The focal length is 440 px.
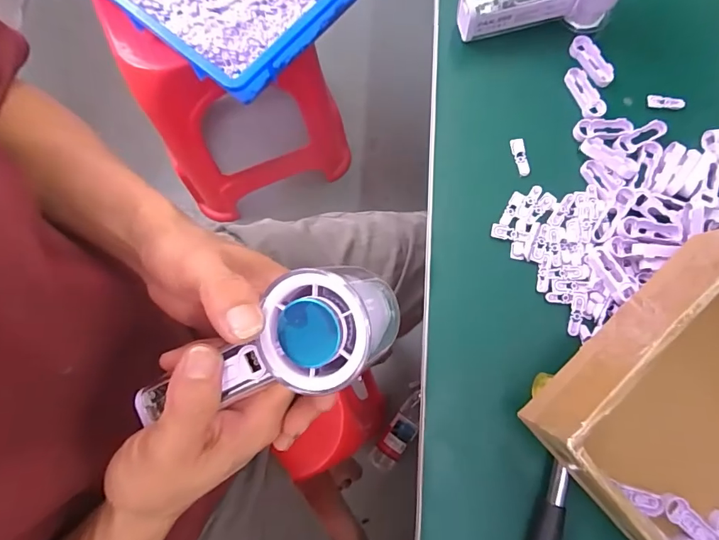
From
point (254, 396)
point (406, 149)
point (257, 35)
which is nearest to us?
point (254, 396)

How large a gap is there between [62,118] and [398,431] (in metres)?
0.818

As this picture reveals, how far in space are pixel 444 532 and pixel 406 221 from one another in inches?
13.06

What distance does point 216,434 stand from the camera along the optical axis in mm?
250

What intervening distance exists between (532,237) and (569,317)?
0.234 ft

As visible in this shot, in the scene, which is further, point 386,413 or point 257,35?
point 386,413

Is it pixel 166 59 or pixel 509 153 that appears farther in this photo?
pixel 166 59

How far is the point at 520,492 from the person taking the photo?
317mm

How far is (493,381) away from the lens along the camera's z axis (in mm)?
348

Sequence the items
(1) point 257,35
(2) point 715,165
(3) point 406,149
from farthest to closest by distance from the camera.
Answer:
(3) point 406,149
(1) point 257,35
(2) point 715,165

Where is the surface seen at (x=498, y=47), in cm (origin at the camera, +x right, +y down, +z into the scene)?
(13.4, -21.2, 40.7)

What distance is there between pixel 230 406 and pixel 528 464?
221mm

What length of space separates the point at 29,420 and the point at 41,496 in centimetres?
4.1

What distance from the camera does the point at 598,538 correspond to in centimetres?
30.6

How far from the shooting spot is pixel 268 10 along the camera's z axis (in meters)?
0.684

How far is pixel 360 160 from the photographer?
117.8 centimetres

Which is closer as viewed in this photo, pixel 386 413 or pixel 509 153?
pixel 509 153

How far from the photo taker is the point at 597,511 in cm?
30.8

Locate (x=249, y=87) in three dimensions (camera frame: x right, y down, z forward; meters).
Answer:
(-0.148, -0.252, 0.622)

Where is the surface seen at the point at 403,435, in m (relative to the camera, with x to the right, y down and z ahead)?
(0.098, 0.357, 0.941)

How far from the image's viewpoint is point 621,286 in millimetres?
325

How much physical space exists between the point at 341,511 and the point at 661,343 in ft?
1.860

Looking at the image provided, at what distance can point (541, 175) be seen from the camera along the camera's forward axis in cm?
36.5
